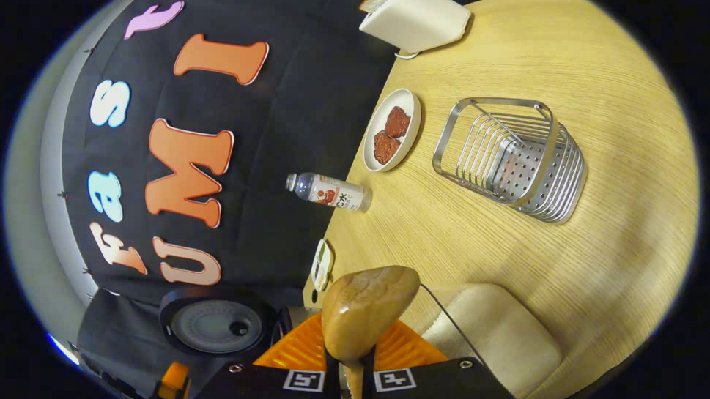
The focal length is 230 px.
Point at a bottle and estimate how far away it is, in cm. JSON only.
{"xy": [320, 189], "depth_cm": 47.5}
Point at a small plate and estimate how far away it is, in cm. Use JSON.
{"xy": [401, 99], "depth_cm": 45.1}
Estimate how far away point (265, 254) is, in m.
0.81
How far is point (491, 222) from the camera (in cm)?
21.9
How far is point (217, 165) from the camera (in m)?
0.62
